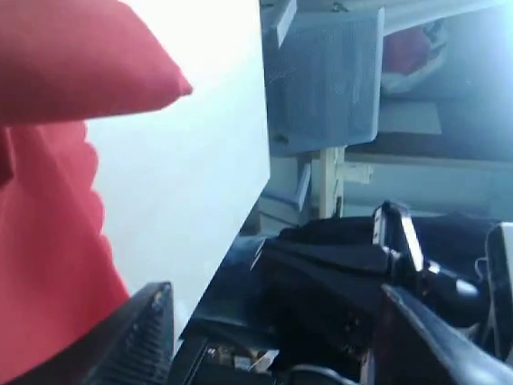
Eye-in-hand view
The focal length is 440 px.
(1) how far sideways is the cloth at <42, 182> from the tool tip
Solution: 13.5 centimeters left
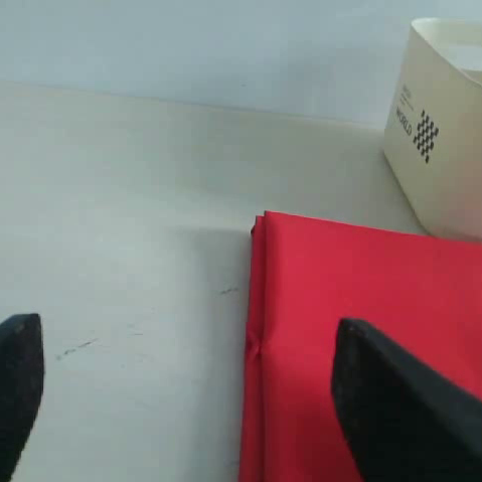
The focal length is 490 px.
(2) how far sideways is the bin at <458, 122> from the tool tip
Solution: 21.0 centimeters right
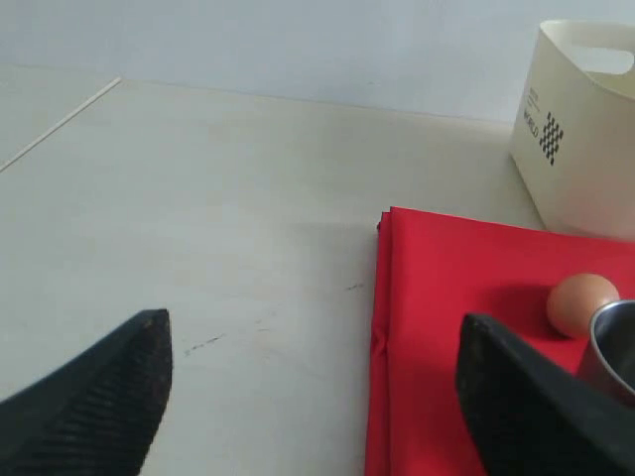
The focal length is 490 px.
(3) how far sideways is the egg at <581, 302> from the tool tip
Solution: 16.9 centimeters right
